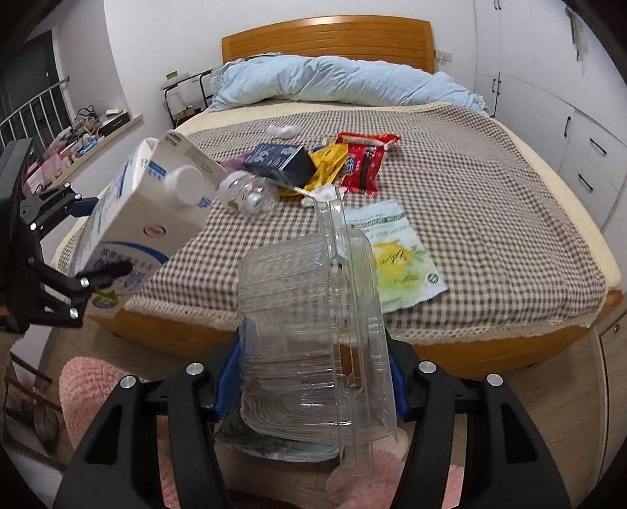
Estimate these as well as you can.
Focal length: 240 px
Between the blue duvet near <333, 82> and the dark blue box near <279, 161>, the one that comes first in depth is the dark blue box.
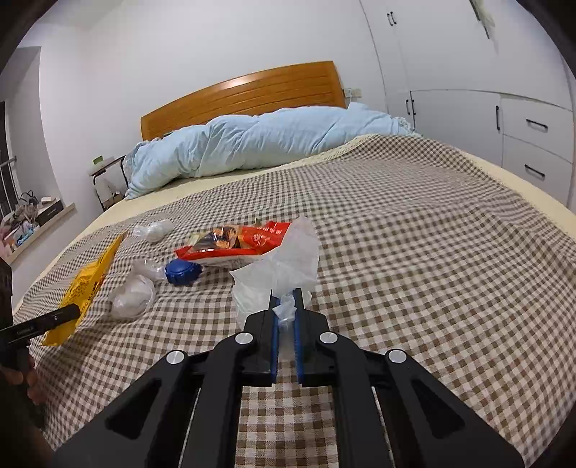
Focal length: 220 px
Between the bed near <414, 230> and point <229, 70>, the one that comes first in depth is the bed near <414, 230>.
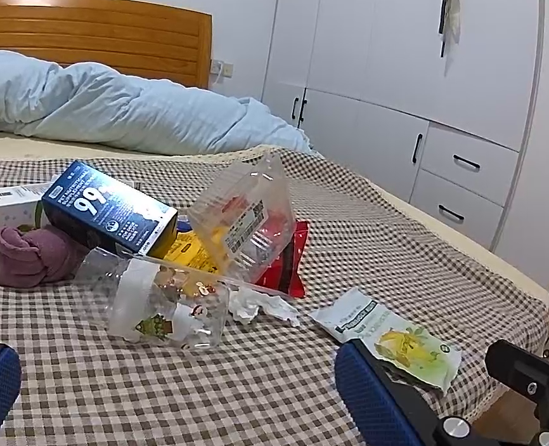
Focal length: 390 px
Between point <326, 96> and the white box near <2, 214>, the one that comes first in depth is the white box near <2, 214>.
